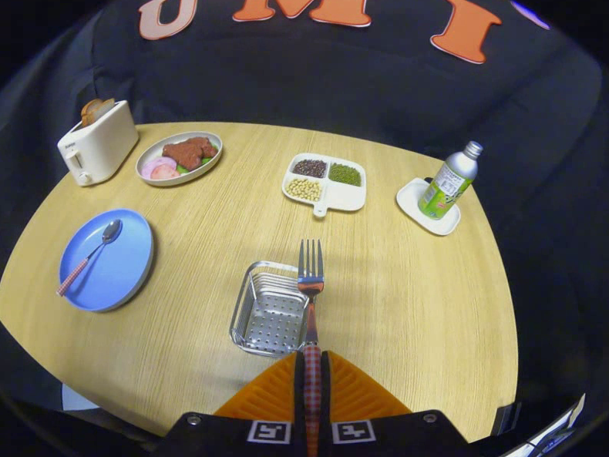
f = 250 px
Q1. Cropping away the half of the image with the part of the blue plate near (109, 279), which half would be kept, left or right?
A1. right

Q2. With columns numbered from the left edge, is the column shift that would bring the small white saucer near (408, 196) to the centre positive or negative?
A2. negative

